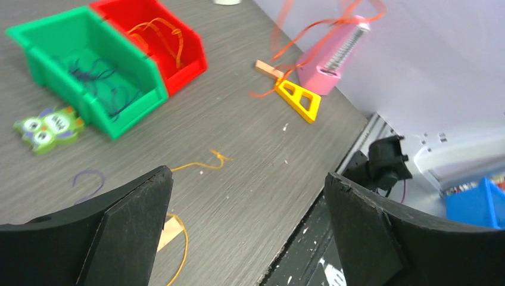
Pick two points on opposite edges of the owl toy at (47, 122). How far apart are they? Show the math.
Physical size ~ 5.2 cm
Edge pixels: (43, 111), (57, 144)
Size in the image = sqrt((57 - 43)**2 + (144 - 111)**2) = 36 px
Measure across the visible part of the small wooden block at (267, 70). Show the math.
Physical size ~ 7.2 cm
Edge pixels: (255, 64), (281, 77)
Size in the image = sqrt((281 - 255)**2 + (77 - 64)**2) = 29 px
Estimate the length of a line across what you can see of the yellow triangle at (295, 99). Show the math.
Physical size ~ 12.0 cm
Edge pixels: (275, 89), (317, 111)
Size in the image = sqrt((317 - 275)**2 + (111 - 89)**2) = 47 px
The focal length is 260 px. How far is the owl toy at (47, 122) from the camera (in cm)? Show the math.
Distance from the camera = focal length * physical size / size in the image = 260 * 5.2 / 36 = 37.6 cm
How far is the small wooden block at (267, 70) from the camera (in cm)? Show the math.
Distance from the camera = focal length * physical size / size in the image = 260 * 7.2 / 29 = 64.6 cm
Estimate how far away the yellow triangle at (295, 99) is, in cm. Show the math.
Distance from the camera = focal length * physical size / size in the image = 260 * 12.0 / 47 = 66.4 cm
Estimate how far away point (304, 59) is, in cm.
69.4
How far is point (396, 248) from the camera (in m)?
0.074
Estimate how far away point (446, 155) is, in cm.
43.2
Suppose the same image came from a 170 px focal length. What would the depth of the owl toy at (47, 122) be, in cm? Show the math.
Distance from the camera = focal length * physical size / size in the image = 170 * 5.2 / 36 = 24.6 cm
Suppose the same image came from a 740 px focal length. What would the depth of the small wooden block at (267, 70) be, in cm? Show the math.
Distance from the camera = focal length * physical size / size in the image = 740 * 7.2 / 29 = 183.7 cm
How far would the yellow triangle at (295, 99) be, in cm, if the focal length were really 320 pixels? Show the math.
Distance from the camera = focal length * physical size / size in the image = 320 * 12.0 / 47 = 81.7 cm
